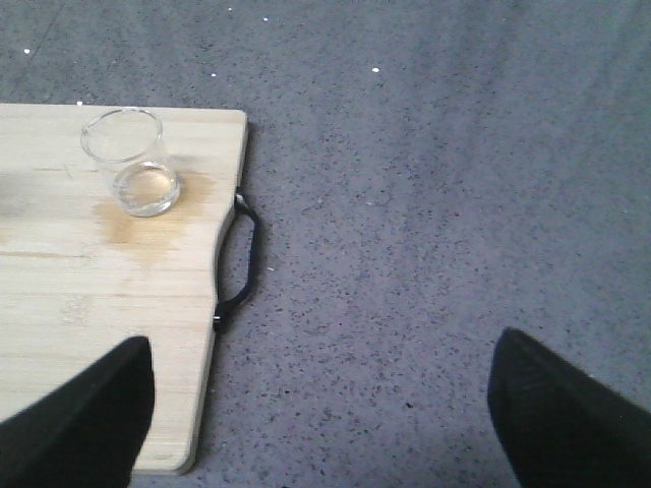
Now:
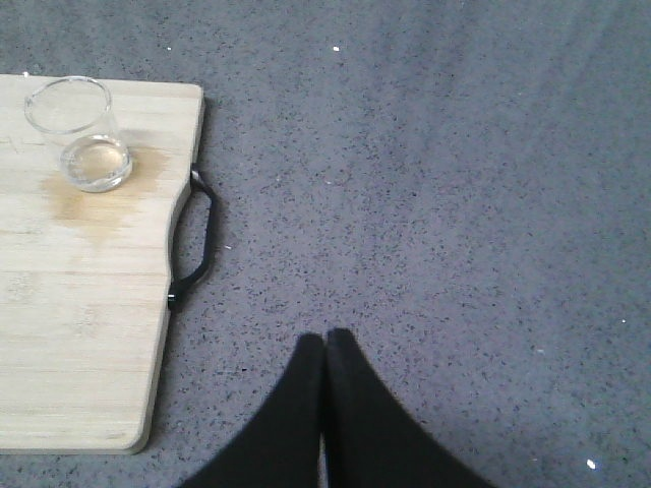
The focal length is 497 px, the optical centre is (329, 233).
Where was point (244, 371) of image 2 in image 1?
[287, 393]
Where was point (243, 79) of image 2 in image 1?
[284, 103]
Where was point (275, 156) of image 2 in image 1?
[315, 177]
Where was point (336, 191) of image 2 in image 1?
[377, 212]
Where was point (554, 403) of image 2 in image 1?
hidden
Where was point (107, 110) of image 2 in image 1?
[158, 139]
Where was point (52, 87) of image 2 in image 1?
[106, 118]
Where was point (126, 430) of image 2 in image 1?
[173, 451]
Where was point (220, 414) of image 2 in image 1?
[263, 436]
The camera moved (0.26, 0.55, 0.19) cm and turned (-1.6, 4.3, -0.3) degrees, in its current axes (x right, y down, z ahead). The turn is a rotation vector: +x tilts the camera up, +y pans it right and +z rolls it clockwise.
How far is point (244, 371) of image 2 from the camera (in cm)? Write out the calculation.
Match in image 1: (287, 393)
Lens distortion: small
Corrected for the turn = (287, 393) rotated by (1.6, -4.3, 0.3) degrees = (249, 379)
Shift in y = 379 - 371 = 8 px, too small to triangulate
Depth by eye ≈ 29.7 cm
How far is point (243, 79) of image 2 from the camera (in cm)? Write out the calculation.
Match in image 1: (284, 103)
Lens distortion: small
Corrected for the turn = (284, 103) rotated by (1.6, -4.3, 0.3) degrees = (246, 86)
Shift in y = 86 - 79 = 7 px, too small to triangulate
Depth by eye ≈ 44.2 cm
